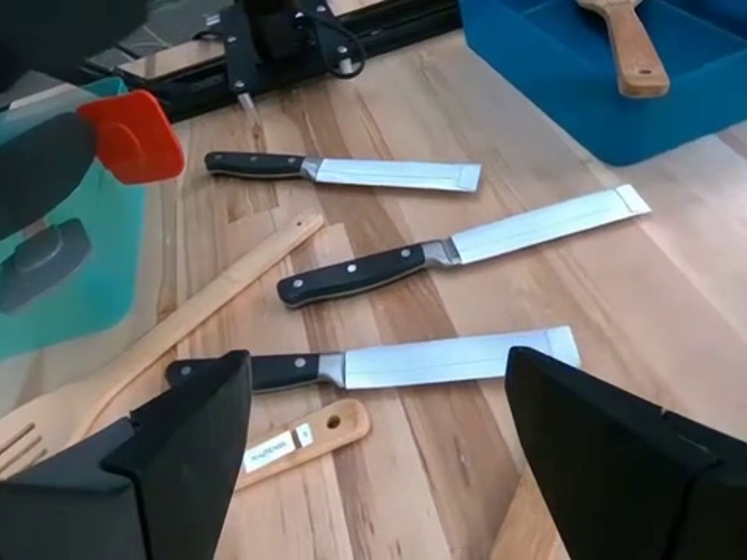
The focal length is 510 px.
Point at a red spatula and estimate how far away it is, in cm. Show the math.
Pixel: (140, 154)
Endpoints: (115, 97), (152, 181)
Size in the image = sqrt((152 - 115)**2 + (181 - 97)**2) = 92 px
True size ~ 5.8 cm
Depth = focal length * true size / size in the image = 510 * 5.8 / 92 = 32.2 cm
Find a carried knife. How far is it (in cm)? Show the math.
Pixel: (346, 279)
Endpoints: (280, 296), (639, 199)
Size in the image = sqrt((639 - 280)**2 + (296 - 199)**2) = 372 px
True size ~ 24.2 cm
Depth = focal length * true size / size in the image = 510 * 24.2 / 372 = 33.2 cm
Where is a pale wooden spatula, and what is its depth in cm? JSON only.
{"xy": [47, 425], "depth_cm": 31.8}
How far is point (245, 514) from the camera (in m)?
0.260
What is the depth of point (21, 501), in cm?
3.9
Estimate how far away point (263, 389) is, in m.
0.294
